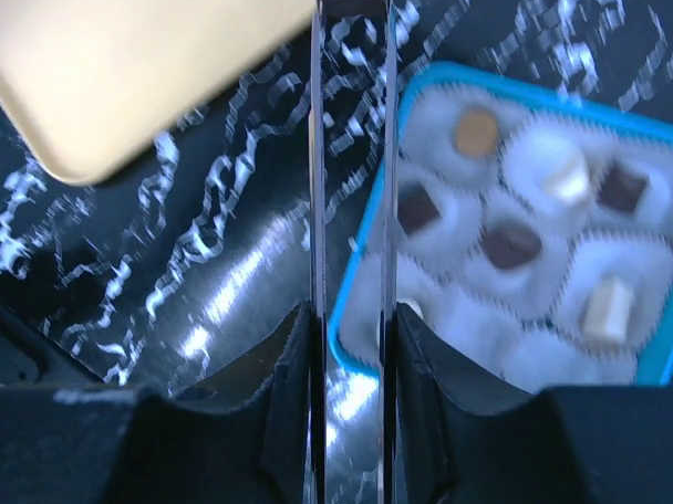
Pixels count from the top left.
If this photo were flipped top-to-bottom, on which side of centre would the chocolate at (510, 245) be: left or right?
Right
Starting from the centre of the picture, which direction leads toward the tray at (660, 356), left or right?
Right
